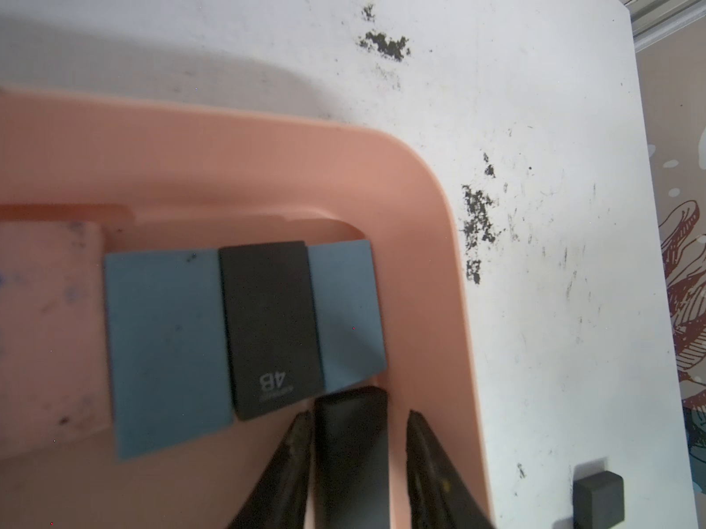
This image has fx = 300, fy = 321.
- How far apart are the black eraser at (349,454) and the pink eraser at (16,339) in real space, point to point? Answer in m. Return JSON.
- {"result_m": 0.087}
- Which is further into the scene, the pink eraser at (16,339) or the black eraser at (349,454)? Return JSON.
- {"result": "black eraser"}
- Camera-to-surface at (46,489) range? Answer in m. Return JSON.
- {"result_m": 0.068}
